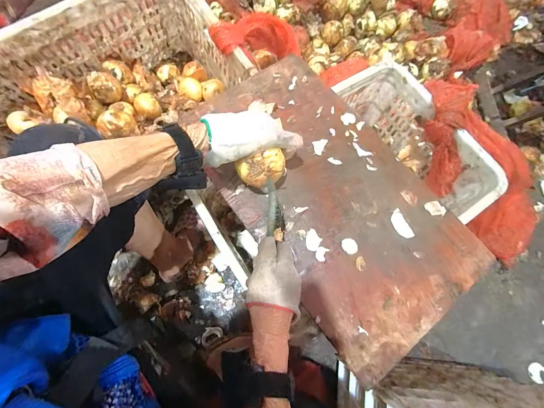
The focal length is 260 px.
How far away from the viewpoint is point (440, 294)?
1.327 feet

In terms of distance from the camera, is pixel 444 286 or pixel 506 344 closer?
pixel 444 286

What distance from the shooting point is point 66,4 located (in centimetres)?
50.8

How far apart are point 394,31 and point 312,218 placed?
2.962 feet

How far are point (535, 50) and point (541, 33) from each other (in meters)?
0.102

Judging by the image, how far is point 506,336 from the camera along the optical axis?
679 millimetres

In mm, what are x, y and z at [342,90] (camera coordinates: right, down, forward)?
(148, -238, 545)

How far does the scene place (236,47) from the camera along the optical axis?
0.557 m

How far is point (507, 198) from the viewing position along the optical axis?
644 millimetres

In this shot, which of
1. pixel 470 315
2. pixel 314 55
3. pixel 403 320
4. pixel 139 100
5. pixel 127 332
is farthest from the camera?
pixel 314 55

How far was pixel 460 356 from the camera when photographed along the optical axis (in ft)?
2.113

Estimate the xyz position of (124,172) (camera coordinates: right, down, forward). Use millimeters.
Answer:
(-164, -35, 288)

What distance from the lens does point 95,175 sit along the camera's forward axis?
0.861ft

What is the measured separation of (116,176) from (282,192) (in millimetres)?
250

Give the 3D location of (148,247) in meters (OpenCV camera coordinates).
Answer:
(-0.243, 0.086, 0.511)

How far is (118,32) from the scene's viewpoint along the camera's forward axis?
0.607 meters

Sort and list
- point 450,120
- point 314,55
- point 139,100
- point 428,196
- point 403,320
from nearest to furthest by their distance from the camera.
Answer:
point 403,320 → point 428,196 → point 450,120 → point 139,100 → point 314,55

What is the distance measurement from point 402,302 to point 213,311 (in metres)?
0.459

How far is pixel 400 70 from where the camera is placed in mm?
568

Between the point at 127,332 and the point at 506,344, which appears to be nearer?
the point at 127,332

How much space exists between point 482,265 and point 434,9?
3.373ft

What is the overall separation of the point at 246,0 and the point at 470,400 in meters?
1.129

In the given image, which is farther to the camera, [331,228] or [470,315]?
[470,315]
